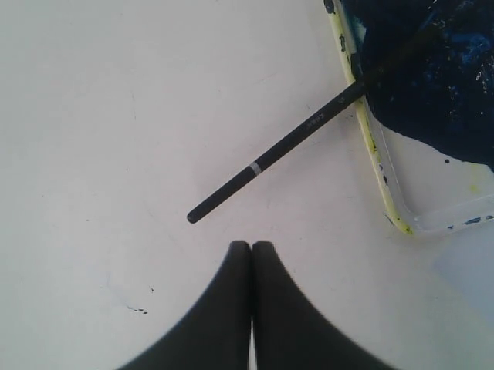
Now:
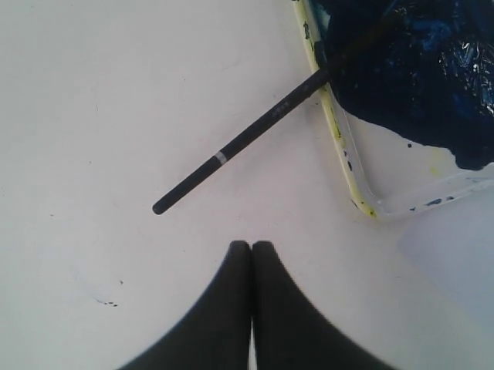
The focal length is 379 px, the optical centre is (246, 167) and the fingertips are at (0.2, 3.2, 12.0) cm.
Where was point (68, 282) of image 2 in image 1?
[100, 287]
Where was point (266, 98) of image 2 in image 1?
[299, 110]
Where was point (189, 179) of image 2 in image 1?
[223, 188]
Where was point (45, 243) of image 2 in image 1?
[79, 248]
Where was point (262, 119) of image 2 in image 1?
[297, 131]
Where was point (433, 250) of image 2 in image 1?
[471, 271]
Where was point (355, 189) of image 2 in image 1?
[391, 204]
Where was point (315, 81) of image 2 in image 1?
[351, 93]
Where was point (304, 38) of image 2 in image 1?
[340, 51]
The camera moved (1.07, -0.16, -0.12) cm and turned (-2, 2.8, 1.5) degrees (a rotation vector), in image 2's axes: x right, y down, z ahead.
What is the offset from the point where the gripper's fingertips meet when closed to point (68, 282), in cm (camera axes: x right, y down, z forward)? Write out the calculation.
In image 1: (100, 287)
Lens distortion: small
Corrected for the turn = (100, 287) rotated by (2, -2.8, -1.5) degrees = (83, 279)
Parallax in x = 83 - 68 = 15 px
Pixels from centre = 83 - 246 = -163 px
Depth = (focal length * move right - pixels from centre * move ahead) / parallax = (379 * 1.07 - (-163) * (-0.12)) / 15 = (405.53 - 19.56) / 15 = 385.97 / 15 = 25.7 cm
Right of the camera ≈ -11.9 cm
Down from the camera ≈ 7.7 cm
From the fingertips = (right, down, depth) - fingertips = (-11.9, 7.7, 25.7) - (0.2, 3.2, 12.0) = (-12.1, 4.5, 13.7) cm
If I closed now, would that point be between the fingertips? no
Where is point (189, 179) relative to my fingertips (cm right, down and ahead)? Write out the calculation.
In image 1: (223, 188)
Lens distortion: small
Corrected for the turn = (223, 188) rotated by (2, -2.8, -1.5) degrees = (205, 176)
Parallax in x = 205 - 189 = 16 px
Pixels from centre = 205 - 246 = -41 px
Depth = (focal length * move right - pixels from centre * move ahead) / parallax = (379 * 1.07 - (-41) * (-0.12)) / 16 = (405.53 - 4.92) / 16 = 400.61 / 16 = 25.0 cm
Right of the camera = (x - centre x) * depth / focal length = (189 - 246) * 25.0 / 379 = -3.8 cm
Down from the camera = (y - centre y) * depth / focal length = (179 - 167) * 25.0 / 379 = 0.8 cm
From the fingertips = (right, down, depth) - fingertips = (-3.8, 0.8, 25.0) - (0.2, 3.2, 12.0) = (-4.0, -2.4, 13.0) cm
If I closed now, would that point be between the fingertips? no
